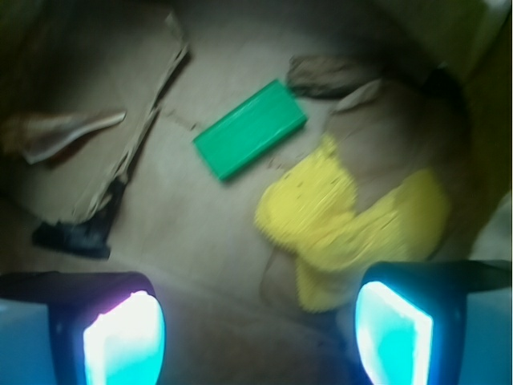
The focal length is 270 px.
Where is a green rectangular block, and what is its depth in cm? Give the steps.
Position in the image: (269, 115)
Edges: (205, 161), (294, 99)
Apparent size = sqrt((294 - 205)^2 + (161 - 99)^2) = 108 px
True size: about 6.0 cm
Distance from the camera = focal length * true size / apparent size = 270 * 6.0 / 108 = 15.0 cm
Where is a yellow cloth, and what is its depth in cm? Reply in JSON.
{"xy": [307, 216], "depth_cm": 13.8}
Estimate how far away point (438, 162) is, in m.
0.13
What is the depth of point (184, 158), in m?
0.16
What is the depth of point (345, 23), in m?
0.14
